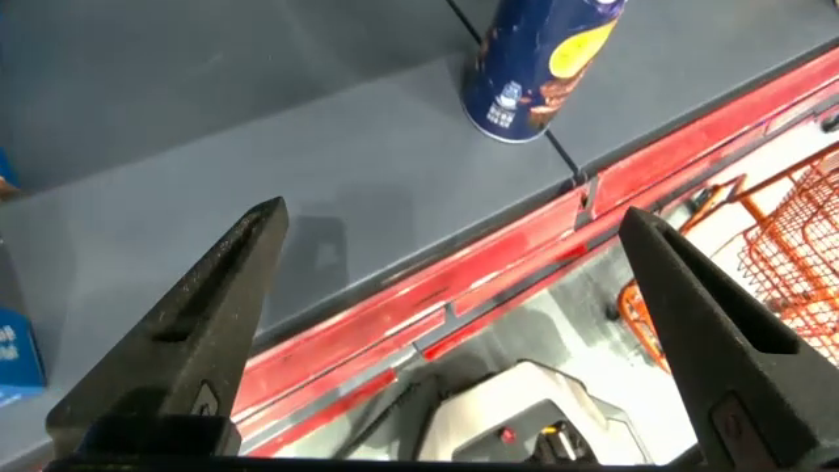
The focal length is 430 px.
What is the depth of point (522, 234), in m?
0.292
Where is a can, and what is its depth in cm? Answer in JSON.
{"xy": [546, 37], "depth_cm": 21.4}
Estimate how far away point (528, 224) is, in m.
0.290
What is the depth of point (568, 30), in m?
0.208
